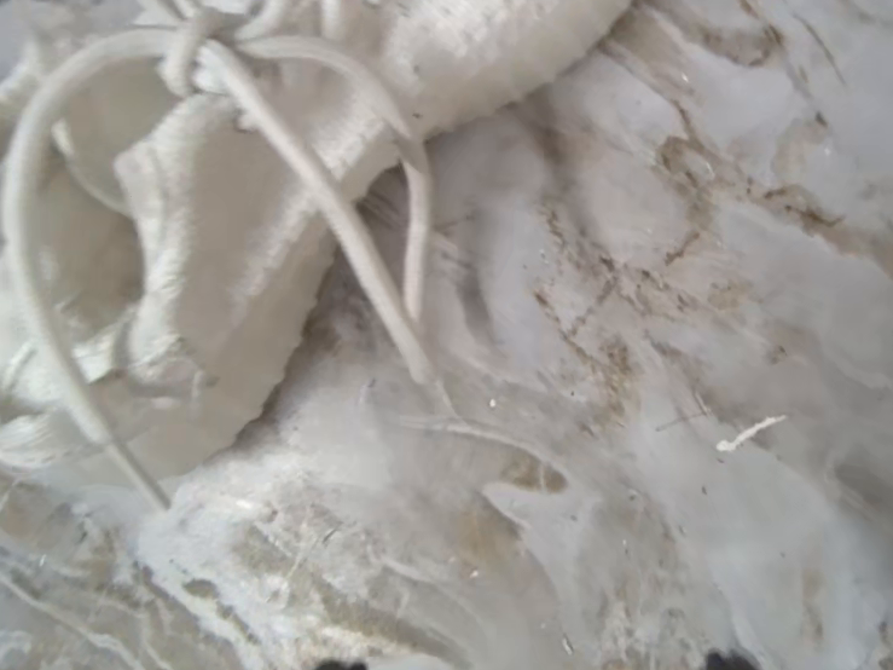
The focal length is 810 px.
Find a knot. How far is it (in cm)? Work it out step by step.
Pixel: (210, 21)
Endpoints: (166, 84), (216, 10)
Size in the image = √((216 - 166)² + (84 - 10)²) = 89 px
Physical size ≈ 1.7 cm
Distance from the camera = focal length × physical size / size in the image = 810 × 1.7 / 89 = 15.5 cm
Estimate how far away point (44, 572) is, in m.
0.222
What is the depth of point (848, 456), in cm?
19.5
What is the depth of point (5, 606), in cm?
22.3
